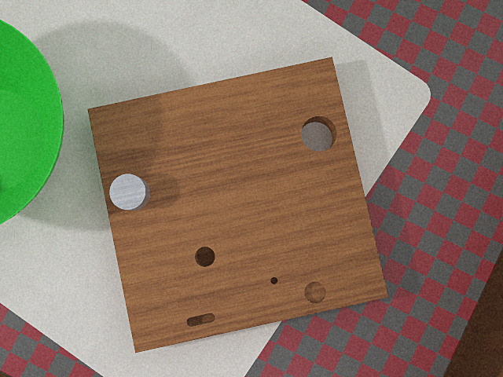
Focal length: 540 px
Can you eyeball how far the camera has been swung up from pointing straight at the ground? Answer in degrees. 5
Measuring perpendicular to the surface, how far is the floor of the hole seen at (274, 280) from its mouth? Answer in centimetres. 0.7
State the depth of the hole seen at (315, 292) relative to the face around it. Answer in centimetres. 0.5
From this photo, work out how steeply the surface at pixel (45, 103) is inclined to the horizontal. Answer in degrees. 56
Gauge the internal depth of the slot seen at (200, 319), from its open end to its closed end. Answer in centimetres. 0.9
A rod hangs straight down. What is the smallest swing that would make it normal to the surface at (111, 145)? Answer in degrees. 0
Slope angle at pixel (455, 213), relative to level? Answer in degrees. 0
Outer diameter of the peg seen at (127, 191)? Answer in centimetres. 2.9
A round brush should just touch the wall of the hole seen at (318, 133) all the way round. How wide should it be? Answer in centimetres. 3.0
